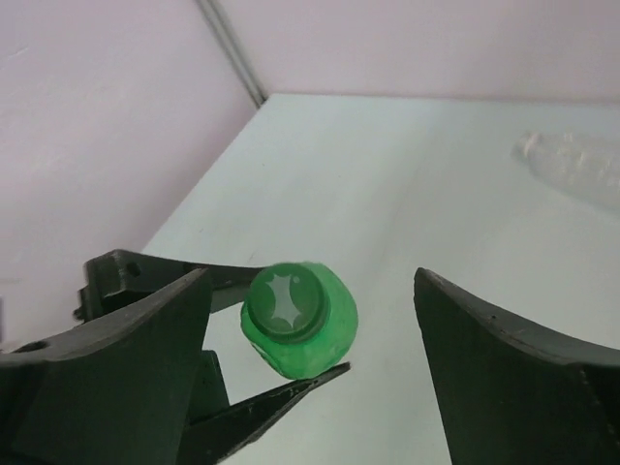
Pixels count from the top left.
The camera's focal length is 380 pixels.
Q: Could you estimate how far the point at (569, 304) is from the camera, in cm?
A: That's 38.5 centimeters.
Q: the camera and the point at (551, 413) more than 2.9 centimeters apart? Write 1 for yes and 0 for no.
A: 1
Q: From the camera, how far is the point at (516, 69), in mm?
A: 548 millimeters or so.
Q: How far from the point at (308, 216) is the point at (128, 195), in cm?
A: 36.9 centimeters
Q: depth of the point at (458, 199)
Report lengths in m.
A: 0.514 meters from the camera.
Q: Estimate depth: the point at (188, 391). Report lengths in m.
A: Roughly 0.124 meters from the viewpoint.
